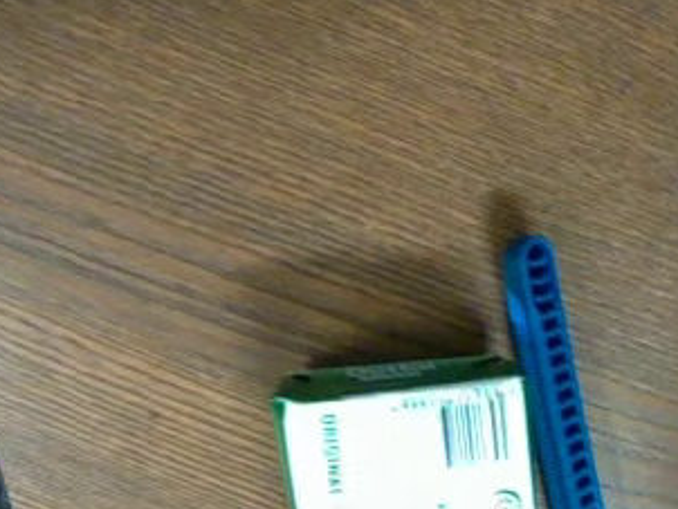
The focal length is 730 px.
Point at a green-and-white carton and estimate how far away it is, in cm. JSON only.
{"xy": [400, 431], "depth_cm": 15.5}
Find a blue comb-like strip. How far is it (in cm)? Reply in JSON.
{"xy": [530, 263], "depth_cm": 17.3}
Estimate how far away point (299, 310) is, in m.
0.182
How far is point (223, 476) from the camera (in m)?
0.182
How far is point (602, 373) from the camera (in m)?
0.184
